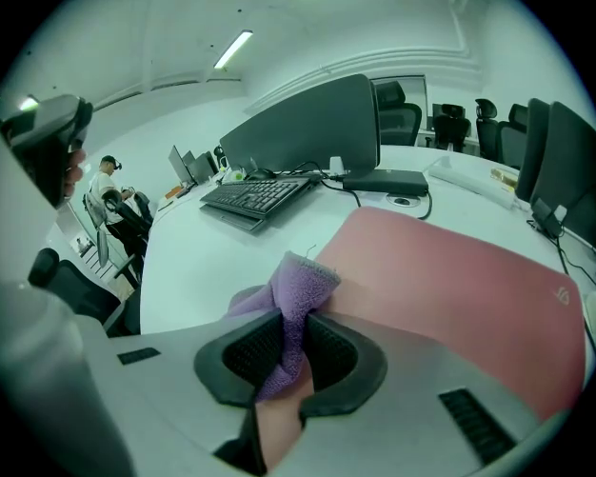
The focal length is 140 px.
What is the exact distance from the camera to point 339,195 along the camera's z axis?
304 millimetres

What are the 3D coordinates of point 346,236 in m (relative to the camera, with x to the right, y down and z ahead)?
(0.067, -0.003, 0.194)

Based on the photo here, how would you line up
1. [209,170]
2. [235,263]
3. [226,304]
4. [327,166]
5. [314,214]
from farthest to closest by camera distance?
[209,170] > [327,166] > [314,214] > [235,263] > [226,304]

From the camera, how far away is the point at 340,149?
0.35 metres

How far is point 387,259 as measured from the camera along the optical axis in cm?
15.0

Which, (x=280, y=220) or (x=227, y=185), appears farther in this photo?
(x=227, y=185)

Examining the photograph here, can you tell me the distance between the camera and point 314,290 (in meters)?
0.10

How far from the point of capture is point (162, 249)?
33.1 cm

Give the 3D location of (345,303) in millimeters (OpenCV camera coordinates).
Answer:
(45, 62, 128)

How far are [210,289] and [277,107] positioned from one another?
526 millimetres

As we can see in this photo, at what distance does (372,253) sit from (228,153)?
87.8cm

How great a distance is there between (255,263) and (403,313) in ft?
0.62

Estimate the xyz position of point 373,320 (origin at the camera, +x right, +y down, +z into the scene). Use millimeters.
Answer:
(67, 72, 109)

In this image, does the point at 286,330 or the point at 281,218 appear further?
the point at 281,218

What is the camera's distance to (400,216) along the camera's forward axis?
19.3 centimetres

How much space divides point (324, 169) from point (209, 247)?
0.39m

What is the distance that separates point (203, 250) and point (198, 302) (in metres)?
0.13

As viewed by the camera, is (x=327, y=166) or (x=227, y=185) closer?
(x=327, y=166)

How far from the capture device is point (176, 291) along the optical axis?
0.636 ft

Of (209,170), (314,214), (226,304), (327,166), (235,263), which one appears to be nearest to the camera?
(226,304)

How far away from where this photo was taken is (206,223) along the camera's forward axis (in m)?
0.38

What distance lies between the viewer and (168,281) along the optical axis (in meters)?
0.22

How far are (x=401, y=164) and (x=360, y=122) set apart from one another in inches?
9.44
